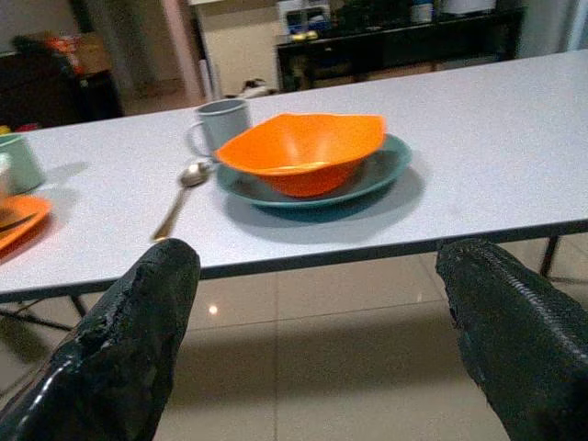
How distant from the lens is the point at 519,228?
32.7 cm

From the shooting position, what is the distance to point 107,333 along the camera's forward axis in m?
0.061

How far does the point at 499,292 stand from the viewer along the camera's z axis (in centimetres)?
7.4

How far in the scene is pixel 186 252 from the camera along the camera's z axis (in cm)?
9.2

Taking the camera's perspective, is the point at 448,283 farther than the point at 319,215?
No

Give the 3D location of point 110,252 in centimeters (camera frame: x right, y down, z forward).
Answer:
(-18.4, 3.5, 37.2)

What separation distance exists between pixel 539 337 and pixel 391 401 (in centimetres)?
91.6

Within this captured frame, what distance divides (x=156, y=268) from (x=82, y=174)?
0.584 m

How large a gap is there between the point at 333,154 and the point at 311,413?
0.679 meters

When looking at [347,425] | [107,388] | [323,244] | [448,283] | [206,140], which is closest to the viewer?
[107,388]

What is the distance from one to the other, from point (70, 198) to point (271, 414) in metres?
0.667

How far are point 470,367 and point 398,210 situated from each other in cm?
29.9

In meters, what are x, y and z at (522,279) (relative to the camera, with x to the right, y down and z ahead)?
(0.044, 0.012, 0.072)

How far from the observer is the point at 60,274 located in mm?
352

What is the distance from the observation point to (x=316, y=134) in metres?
0.458

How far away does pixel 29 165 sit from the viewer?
564mm

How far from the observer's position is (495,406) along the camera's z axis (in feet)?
0.253

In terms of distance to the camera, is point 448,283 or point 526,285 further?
point 448,283

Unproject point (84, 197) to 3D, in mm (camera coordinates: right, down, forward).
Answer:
(-280, -27, 494)

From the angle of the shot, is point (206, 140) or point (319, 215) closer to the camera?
point (319, 215)

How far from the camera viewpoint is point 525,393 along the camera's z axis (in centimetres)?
6.6

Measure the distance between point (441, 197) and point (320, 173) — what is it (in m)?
0.128

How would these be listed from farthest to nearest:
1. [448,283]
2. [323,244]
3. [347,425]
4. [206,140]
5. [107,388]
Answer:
1. [347,425]
2. [206,140]
3. [323,244]
4. [448,283]
5. [107,388]
